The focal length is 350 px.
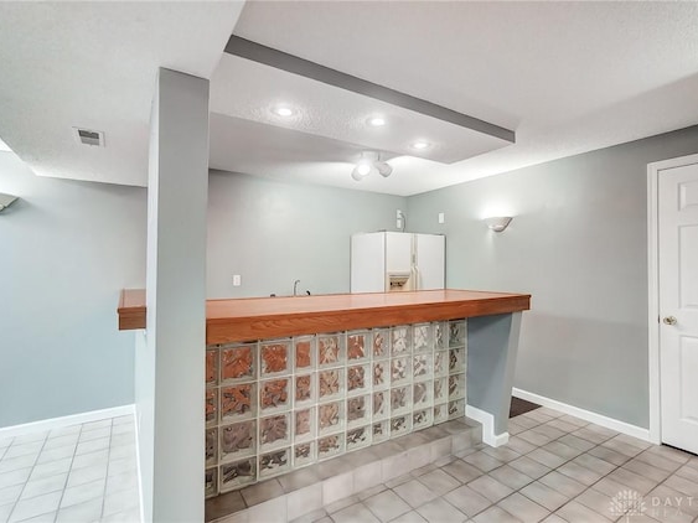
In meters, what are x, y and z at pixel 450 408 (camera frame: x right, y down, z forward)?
(0.76, 1.10, 2.66)

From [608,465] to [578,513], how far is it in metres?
0.71

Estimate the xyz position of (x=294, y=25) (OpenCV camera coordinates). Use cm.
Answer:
(-23, -99, 148)

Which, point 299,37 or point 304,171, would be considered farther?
point 304,171

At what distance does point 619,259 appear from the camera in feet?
9.56

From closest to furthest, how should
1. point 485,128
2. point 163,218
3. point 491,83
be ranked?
point 163,218
point 491,83
point 485,128

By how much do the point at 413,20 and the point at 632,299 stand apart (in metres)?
2.77

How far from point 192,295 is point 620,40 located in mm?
2157

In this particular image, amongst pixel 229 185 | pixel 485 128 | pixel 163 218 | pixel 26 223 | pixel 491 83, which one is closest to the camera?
pixel 163 218

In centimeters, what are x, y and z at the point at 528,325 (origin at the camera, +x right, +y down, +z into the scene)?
(182, 65, 359)

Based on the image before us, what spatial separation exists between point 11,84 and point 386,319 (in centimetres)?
204

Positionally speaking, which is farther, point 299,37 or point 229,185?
point 229,185

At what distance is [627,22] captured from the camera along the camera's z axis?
147 cm

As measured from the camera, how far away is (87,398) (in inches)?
126

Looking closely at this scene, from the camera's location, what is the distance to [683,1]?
136 cm

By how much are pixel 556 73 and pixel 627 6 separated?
476 millimetres

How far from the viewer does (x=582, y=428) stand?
296 cm

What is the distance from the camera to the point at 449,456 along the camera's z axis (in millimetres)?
2426

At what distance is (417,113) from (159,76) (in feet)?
4.45

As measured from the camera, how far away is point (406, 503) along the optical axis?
77.3 inches

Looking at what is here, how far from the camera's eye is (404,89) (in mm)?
2001

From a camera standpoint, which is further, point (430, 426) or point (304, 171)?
point (304, 171)

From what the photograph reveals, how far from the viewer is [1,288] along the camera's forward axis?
289 centimetres
